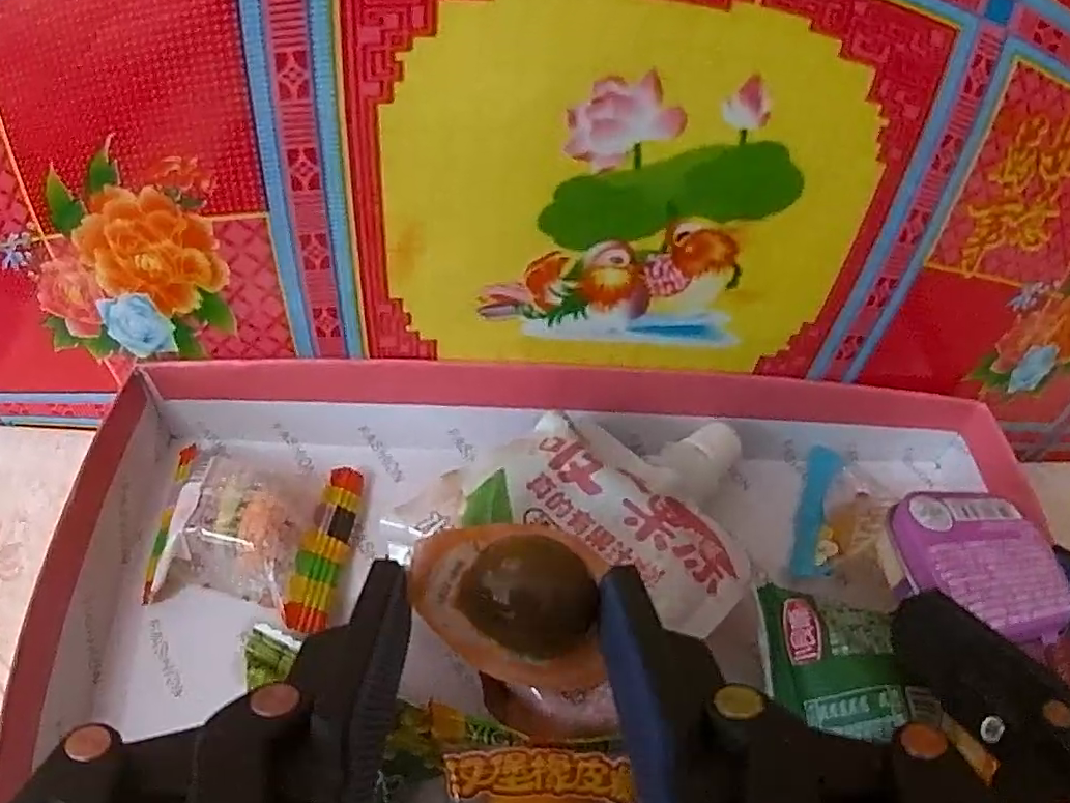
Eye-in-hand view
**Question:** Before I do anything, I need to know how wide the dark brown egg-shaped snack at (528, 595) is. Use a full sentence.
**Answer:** Side to side, the width of the dark brown egg-shaped snack at (528, 595) is about 1.0 inches.

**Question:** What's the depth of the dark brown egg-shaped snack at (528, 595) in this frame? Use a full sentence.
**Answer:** Looking through the camera, the dark brown egg-shaped snack at (528, 595) is about 4.5 inches away.

